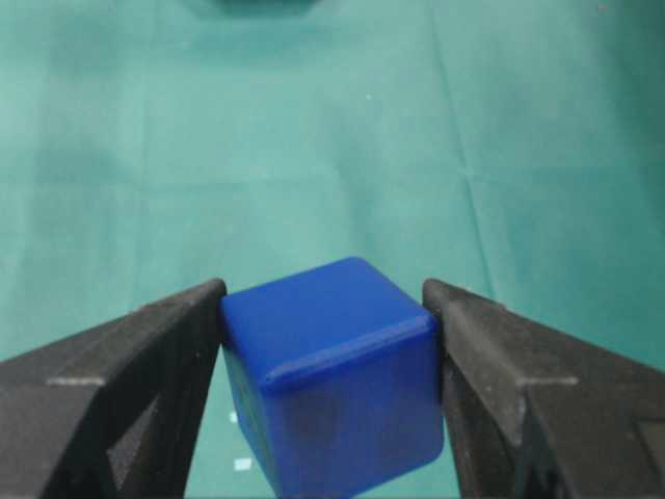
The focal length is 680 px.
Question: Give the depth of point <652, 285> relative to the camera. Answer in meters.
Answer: 0.445

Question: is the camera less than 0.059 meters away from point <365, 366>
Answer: no

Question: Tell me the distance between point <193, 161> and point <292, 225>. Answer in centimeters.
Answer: 8.3

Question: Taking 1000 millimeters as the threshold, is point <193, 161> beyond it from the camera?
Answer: no

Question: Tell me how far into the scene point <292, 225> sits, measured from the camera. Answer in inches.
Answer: 17.8

